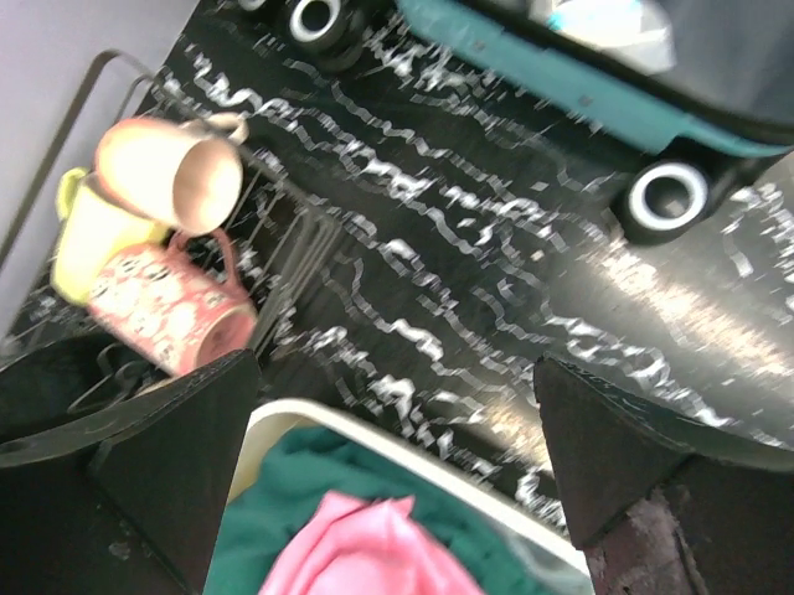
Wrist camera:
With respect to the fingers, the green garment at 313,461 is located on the left.
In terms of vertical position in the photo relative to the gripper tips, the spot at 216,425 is further down.
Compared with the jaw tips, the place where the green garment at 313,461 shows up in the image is lower.
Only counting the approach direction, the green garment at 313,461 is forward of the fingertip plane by 5.3 cm.
